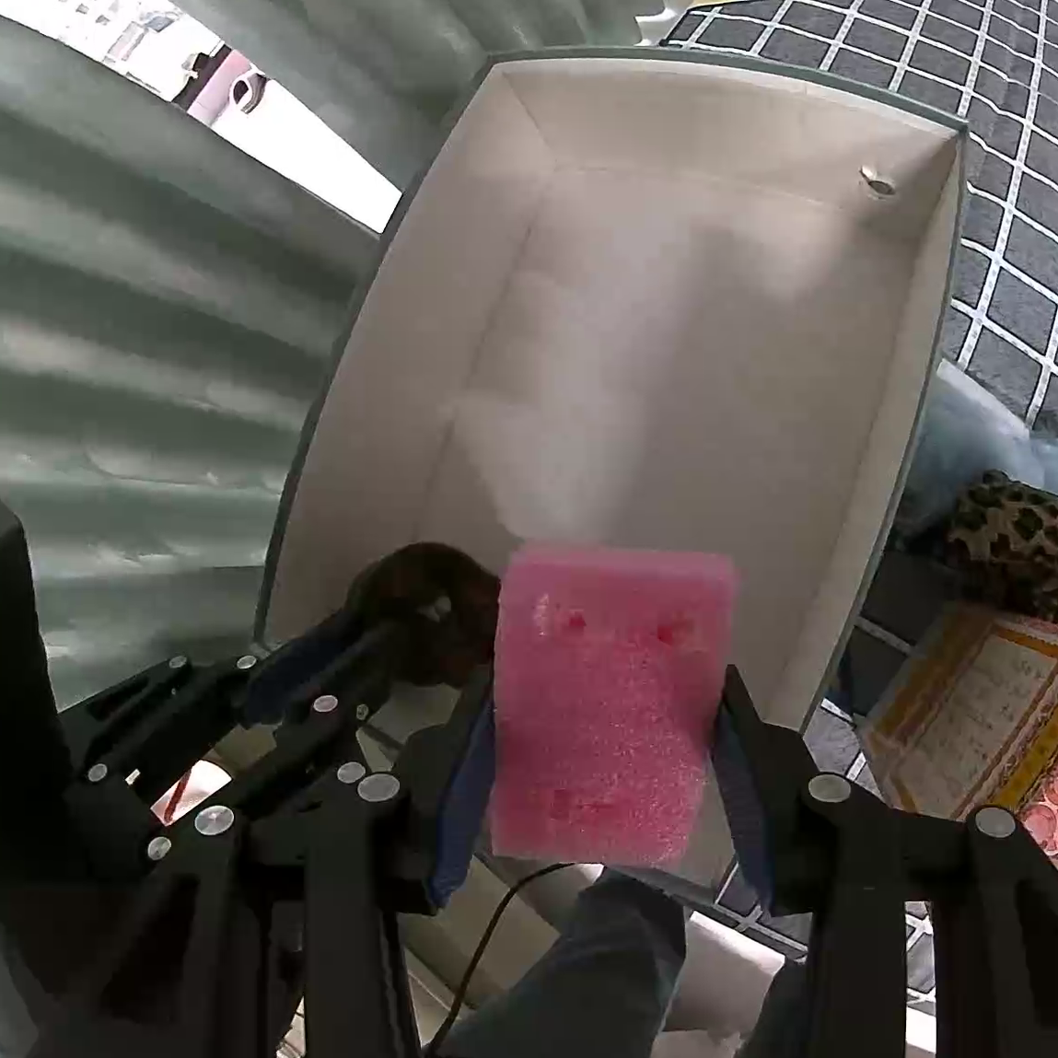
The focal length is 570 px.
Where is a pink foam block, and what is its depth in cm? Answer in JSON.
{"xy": [610, 642], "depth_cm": 10.2}
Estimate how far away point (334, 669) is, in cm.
14.8
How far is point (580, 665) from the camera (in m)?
0.10
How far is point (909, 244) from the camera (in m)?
0.22
